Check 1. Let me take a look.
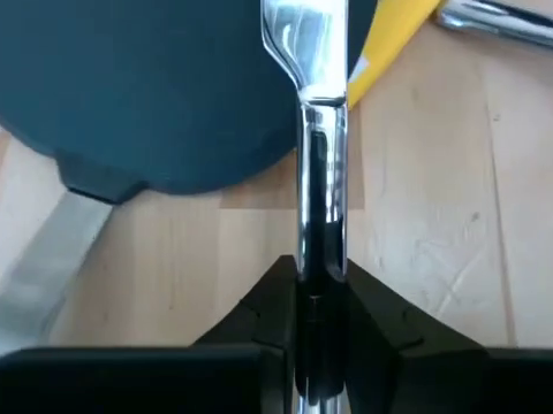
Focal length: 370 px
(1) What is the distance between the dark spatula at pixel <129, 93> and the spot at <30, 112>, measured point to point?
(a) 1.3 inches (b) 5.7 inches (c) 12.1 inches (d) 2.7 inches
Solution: a
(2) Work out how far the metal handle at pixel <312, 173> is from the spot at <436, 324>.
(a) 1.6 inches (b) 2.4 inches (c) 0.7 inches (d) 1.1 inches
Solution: a
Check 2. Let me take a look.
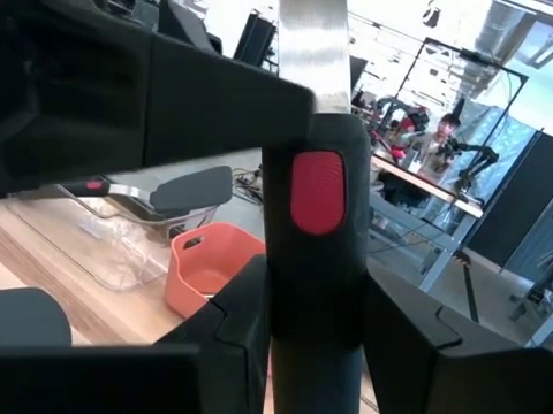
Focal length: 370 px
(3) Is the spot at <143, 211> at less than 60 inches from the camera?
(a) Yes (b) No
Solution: a
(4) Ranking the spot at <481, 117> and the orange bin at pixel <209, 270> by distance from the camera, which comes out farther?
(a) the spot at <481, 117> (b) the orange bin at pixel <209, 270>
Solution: a
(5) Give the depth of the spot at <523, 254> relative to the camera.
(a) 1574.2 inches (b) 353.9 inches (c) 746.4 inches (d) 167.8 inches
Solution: d
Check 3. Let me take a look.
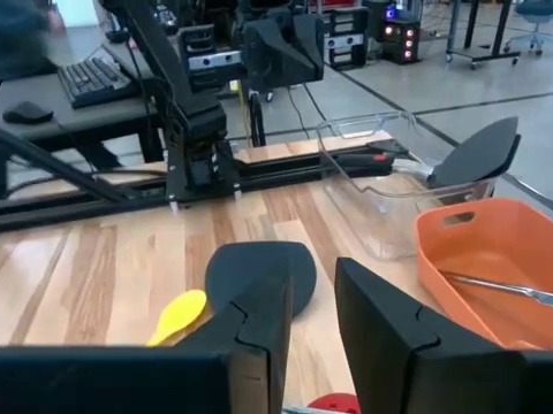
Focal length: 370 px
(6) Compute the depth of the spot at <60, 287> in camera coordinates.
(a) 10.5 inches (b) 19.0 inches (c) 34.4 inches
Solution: b
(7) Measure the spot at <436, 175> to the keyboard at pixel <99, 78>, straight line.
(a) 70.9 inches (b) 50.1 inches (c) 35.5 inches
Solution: c
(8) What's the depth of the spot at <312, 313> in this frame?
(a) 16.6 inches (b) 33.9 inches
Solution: a
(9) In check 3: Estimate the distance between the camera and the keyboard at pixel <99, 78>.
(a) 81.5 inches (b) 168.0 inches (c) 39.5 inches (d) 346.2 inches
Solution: c
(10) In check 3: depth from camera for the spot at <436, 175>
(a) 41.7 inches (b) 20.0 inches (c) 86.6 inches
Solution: b
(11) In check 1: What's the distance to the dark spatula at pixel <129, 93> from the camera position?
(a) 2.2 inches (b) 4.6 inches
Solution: b
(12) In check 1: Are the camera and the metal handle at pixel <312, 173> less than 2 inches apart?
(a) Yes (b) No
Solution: b
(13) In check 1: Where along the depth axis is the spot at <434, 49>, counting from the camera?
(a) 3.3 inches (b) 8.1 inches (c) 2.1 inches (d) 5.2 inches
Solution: d
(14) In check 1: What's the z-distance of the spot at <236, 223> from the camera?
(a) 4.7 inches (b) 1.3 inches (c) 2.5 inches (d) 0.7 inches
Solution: a
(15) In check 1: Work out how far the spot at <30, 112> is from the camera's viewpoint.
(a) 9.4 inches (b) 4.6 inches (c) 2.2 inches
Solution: b
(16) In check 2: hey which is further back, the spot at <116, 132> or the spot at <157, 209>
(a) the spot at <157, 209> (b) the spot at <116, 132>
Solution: a
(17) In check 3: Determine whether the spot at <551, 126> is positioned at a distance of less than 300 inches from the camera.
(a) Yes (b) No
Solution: a
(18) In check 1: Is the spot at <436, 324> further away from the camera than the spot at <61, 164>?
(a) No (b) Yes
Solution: a
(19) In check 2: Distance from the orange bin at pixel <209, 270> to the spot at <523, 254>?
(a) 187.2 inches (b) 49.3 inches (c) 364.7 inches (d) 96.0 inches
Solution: a
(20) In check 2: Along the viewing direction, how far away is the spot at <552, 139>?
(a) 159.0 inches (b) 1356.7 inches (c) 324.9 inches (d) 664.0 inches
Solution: a
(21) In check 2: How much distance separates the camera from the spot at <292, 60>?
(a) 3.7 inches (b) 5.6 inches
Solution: a
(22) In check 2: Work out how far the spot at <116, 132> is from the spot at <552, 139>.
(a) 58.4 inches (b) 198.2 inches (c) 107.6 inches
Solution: b
